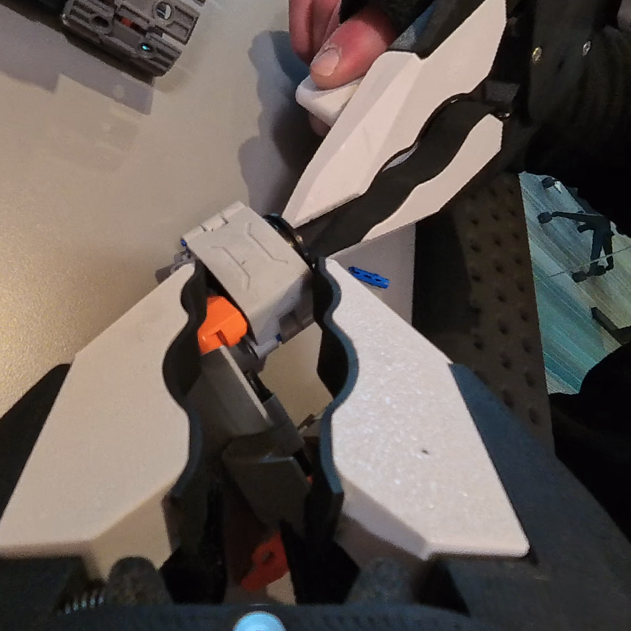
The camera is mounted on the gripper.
Q1. Compute the depth of the grey motor block at pixel (242, 246) in camera coordinates.
1: 264 mm
2: 79 mm
3: 43 mm
4: 145 mm
A1. 4

Q2. Compute the depth of the black perforated plate at pixel (488, 298) in camera coordinates.
1: 129 mm
2: 278 mm
A2. 2

Q3. Compute the depth of the spot at (468, 252) in camera coordinates.
1: 186 mm
2: 287 mm
A3. 2

